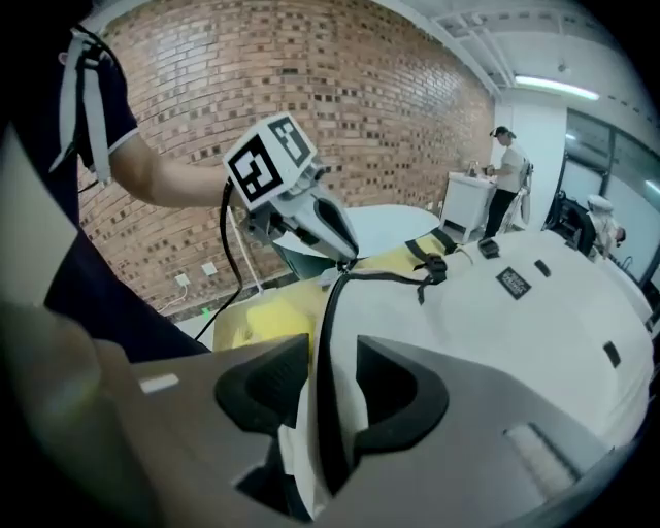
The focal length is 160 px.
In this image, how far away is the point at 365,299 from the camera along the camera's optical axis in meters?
0.191

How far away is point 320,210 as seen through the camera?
211 millimetres

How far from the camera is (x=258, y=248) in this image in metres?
1.053

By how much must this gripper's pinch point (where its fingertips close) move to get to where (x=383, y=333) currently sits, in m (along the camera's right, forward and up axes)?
(0.062, 0.052, -0.030)

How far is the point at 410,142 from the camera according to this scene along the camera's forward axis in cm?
112.5

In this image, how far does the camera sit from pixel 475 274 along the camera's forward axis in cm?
17.3

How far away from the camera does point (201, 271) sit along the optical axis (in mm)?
945

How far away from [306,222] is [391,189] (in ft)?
4.636

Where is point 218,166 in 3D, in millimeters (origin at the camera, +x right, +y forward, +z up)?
(-668, 689, 534)

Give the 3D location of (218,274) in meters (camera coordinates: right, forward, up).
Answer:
(-0.888, 1.021, -0.119)

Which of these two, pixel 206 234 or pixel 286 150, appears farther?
pixel 206 234

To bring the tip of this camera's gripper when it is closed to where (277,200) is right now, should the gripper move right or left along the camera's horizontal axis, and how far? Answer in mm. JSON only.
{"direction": "left", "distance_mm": 51}

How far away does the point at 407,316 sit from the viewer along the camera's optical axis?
175 mm

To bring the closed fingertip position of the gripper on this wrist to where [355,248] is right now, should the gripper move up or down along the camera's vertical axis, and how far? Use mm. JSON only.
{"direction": "up", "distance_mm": 69}

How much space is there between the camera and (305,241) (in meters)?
0.188

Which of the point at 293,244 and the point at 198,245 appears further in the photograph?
the point at 198,245

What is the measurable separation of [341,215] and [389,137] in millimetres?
1304

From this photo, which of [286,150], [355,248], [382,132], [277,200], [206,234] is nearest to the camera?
[286,150]

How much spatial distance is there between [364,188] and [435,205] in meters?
1.212

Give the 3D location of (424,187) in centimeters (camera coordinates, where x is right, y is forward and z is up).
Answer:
(99.7, 148.4, 79.9)

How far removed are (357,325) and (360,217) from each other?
1.042 meters

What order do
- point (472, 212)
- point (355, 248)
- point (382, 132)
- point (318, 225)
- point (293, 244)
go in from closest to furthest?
1. point (318, 225)
2. point (355, 248)
3. point (293, 244)
4. point (382, 132)
5. point (472, 212)

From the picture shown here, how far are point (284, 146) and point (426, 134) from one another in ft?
5.823

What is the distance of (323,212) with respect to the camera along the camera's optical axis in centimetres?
21.4

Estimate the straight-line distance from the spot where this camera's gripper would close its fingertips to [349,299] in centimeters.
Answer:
8.2

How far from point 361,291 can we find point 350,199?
3.709ft
